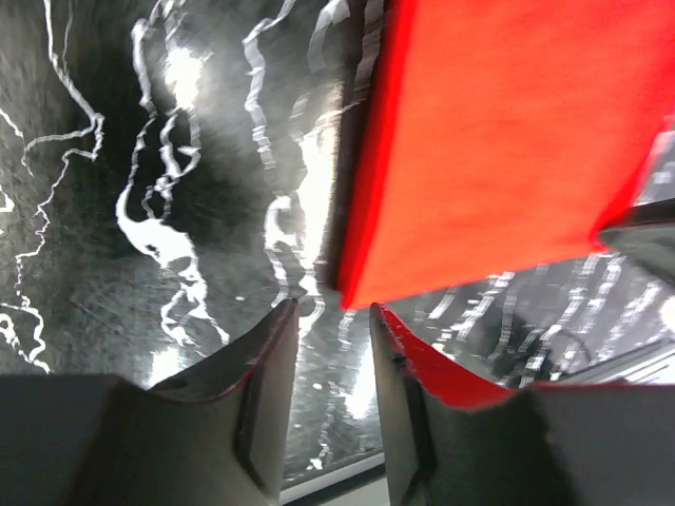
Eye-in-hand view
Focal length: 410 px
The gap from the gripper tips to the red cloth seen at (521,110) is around 13.5 centimetres.
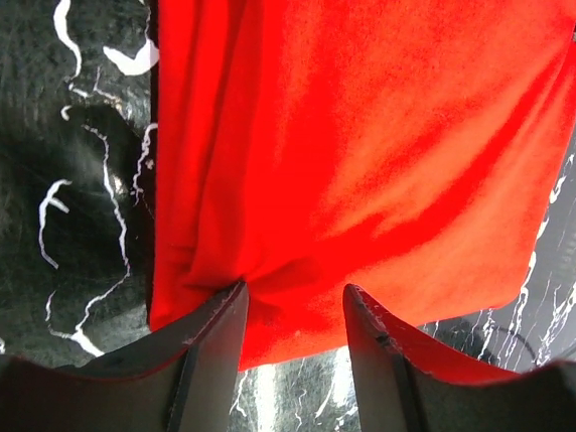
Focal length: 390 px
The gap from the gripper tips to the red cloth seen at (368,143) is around 6.8 centimetres.
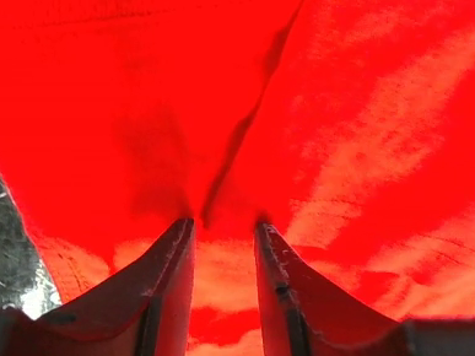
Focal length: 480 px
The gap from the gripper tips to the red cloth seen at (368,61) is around 6.7 centimetres.
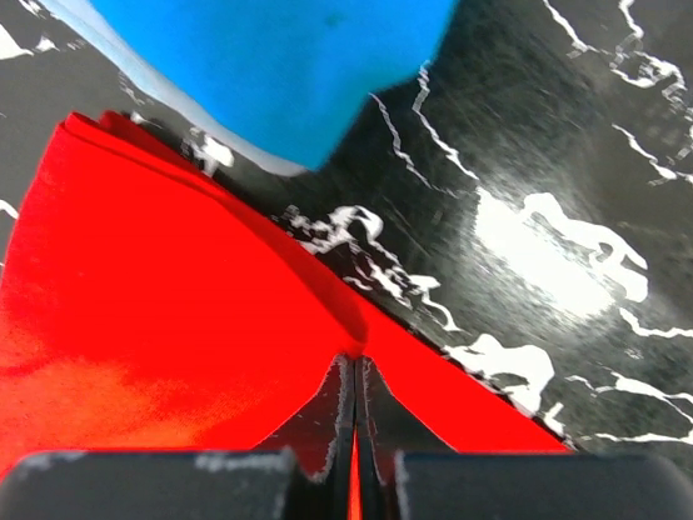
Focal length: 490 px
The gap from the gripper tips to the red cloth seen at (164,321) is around 8.4 centimetres.
